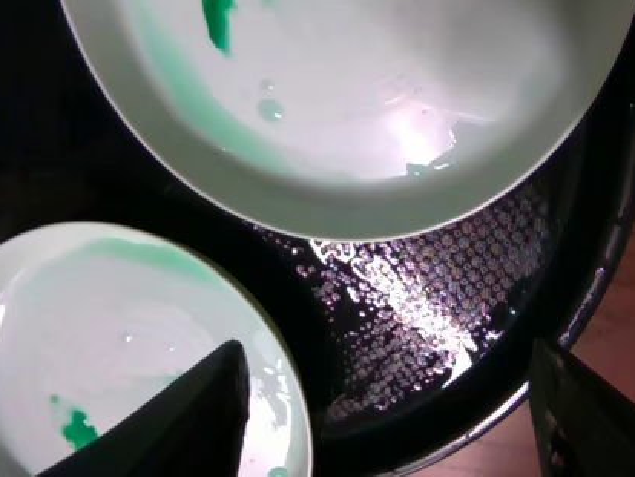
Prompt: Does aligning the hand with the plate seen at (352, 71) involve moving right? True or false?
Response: false

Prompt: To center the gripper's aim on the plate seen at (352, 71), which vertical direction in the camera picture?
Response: Looks like up.

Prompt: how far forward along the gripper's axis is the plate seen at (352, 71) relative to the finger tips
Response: 11.0 cm more.

